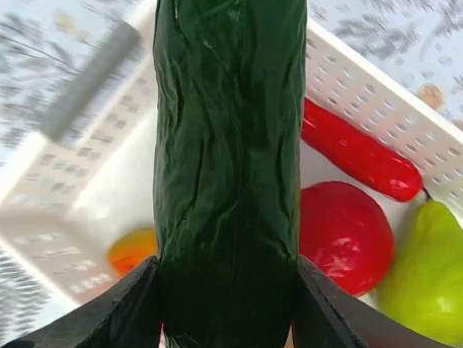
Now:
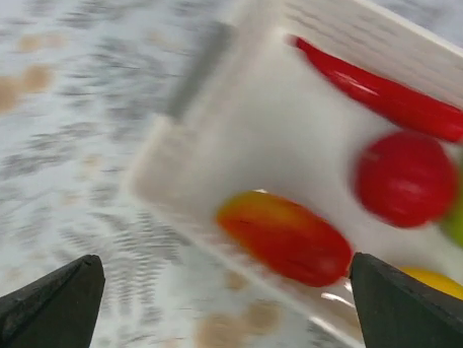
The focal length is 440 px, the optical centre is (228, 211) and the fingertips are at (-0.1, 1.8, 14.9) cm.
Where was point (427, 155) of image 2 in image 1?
[360, 217]
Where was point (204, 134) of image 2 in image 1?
[108, 151]
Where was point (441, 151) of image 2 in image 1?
[378, 212]
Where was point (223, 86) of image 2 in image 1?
[127, 100]
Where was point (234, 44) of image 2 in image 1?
[139, 51]
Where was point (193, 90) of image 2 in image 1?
[82, 104]
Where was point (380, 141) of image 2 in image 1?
[310, 190]
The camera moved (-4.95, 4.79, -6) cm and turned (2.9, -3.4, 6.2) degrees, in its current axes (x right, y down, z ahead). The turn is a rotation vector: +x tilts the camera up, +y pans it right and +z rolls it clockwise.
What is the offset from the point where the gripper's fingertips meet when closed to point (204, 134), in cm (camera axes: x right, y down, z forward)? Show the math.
Same point in image 1: (108, 151)
Lens distortion: small
Corrected for the turn = (108, 151) rotated by (-2.9, 3.4, -6.2) degrees = (132, 186)
Disparity in x = 132 - 204 = -72 px
Pixels from centre = 132 - 228 = -96 px
Depth = (focal length * move right - pixels from centre * move ahead) / disparity = (440 * (-4.95) - (-96) * (-6)) / (-72) = (-2178 - 576) / (-72) = -2754 / (-72) = 38.2 cm
Right of the camera = (x - centre x) * depth / focal length = (204 - 228) * 38.2 / 440 = -2.1 cm
Down from the camera = (y - centre y) * depth / focal length = (134 - 211) * 38.2 / 440 = -6.7 cm
Offset = (right, down, depth) - fingertips = (-2.1, -6.7, 38.2) - (-0.1, 1.8, 14.9) = (-2.0, -8.5, 23.3) cm
Would the fingertips close on that exact spot? no
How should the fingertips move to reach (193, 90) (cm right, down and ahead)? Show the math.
Same point in image 1: (82, 104)
Lens distortion: small
Corrected for the turn = (82, 104) rotated by (-2.9, 3.4, -6.2) degrees = (103, 143)
Disparity in x = 103 - 193 = -90 px
Pixels from centre = 103 - 228 = -125 px
Depth = (focal length * move right - pixels from centre * move ahead) / disparity = (440 * (-4.95) - (-125) * (-6)) / (-90) = (-2178 - 750) / (-90) = -2928 / (-90) = 32.5 cm
Right of the camera = (x - centre x) * depth / focal length = (193 - 228) * 32.5 / 440 = -2.6 cm
Down from the camera = (y - centre y) * depth / focal length = (90 - 211) * 32.5 / 440 = -8.9 cm
Offset = (right, down, depth) - fingertips = (-2.6, -8.9, 32.5) - (-0.1, 1.8, 14.9) = (-2.5, -10.7, 17.6) cm
Would the fingertips close on that exact spot? no
